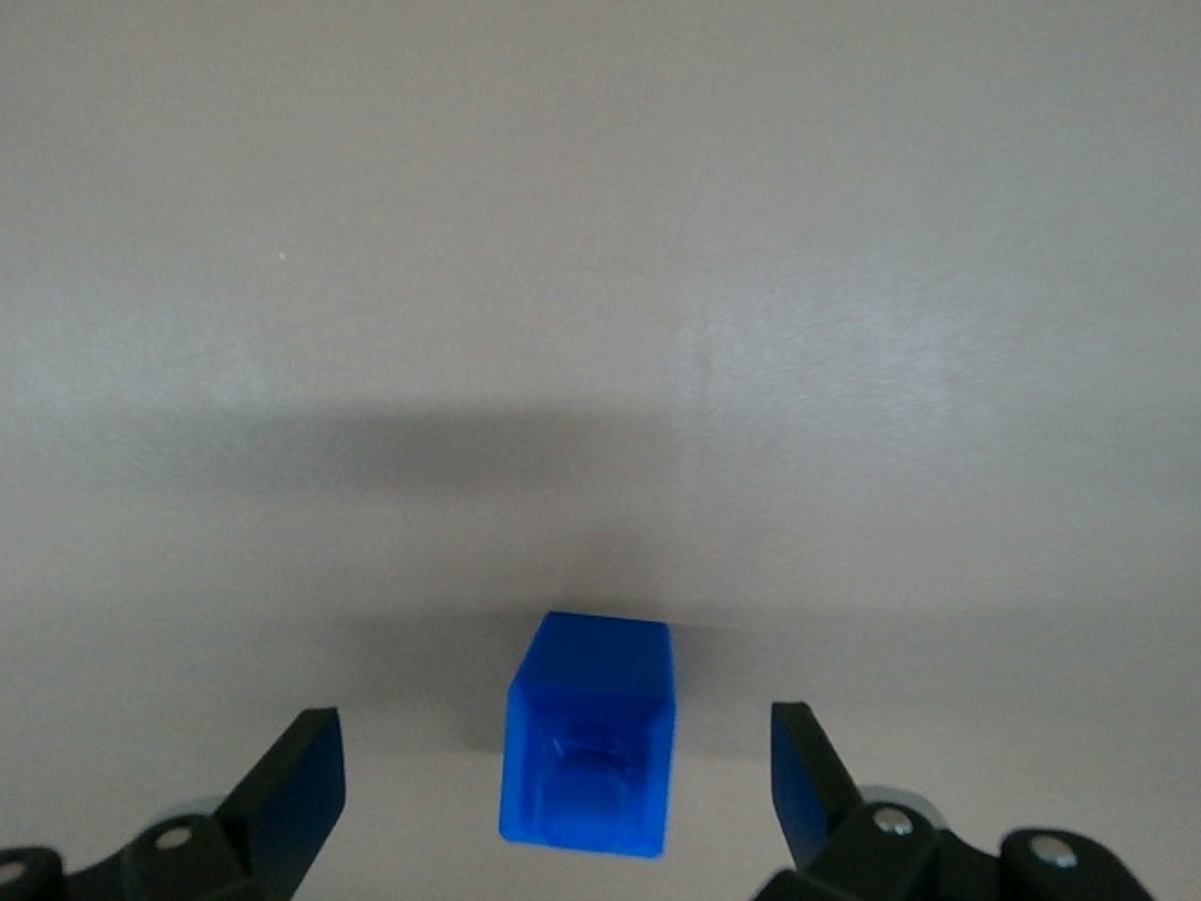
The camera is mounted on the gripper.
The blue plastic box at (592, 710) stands 7.4 cm high.
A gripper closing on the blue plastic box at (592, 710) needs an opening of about 4.4 cm.
